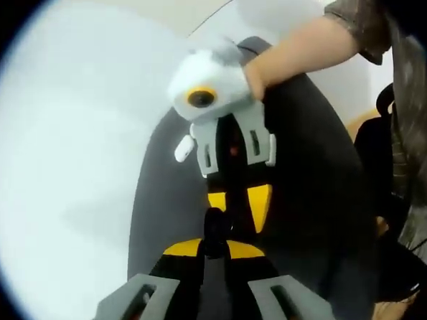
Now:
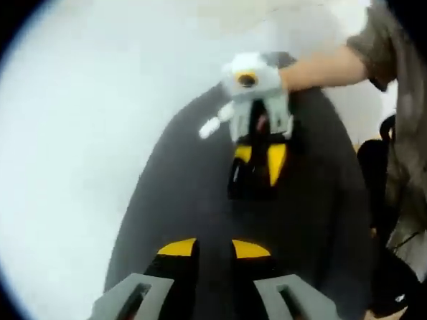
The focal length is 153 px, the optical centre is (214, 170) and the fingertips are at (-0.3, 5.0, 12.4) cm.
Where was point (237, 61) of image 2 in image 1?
[185, 73]
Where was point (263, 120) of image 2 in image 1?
[236, 140]
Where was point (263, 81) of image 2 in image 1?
[224, 93]
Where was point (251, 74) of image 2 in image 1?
[205, 89]
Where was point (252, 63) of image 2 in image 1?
[204, 72]
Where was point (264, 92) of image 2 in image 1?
[229, 107]
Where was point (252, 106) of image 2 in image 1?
[219, 126]
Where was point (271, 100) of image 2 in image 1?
[241, 113]
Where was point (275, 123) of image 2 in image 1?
[252, 146]
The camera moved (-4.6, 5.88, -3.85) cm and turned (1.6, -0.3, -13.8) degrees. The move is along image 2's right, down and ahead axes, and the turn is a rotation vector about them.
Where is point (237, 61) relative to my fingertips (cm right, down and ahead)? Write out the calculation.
In image 1: (185, 73)
Lens distortion: too large to triangulate
Estimated depth ≈ 16.6 cm
Right of the camera ≈ 3.2 cm
Down from the camera ≈ -14.8 cm
Offset = (right, down, depth) − fingertips = (3.2, -14.8, 16.6) − (-0.3, 5.0, 12.4) = (3.5, -19.8, 4.2) cm
Between the fingers? no
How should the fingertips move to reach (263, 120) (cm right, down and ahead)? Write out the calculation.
In image 1: (236, 140)
Lens distortion: too large to triangulate
Estimated depth ≈ 20.7 cm
Right of the camera ≈ 7.1 cm
Down from the camera ≈ -7.3 cm
Offset = (right, down, depth) − fingertips = (7.1, -7.3, 20.7) − (-0.3, 5.0, 12.4) = (7.4, -12.3, 8.3) cm
Between the fingers? no
